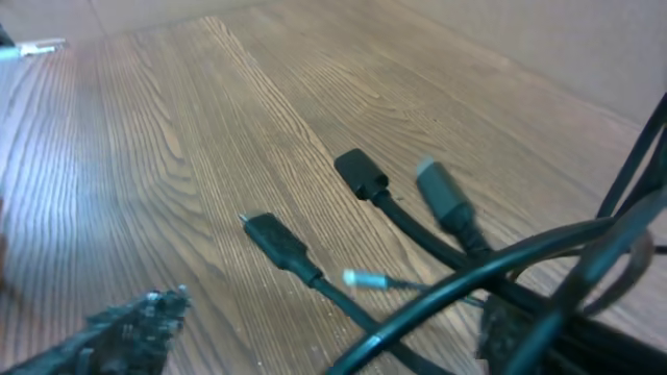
the surface at [647, 269] vs the surface at [489, 46] farther	the surface at [489, 46]
the surface at [404, 285] vs the surface at [346, 66] farther	the surface at [346, 66]
the surface at [265, 44] vs the surface at [118, 159] farther	the surface at [265, 44]
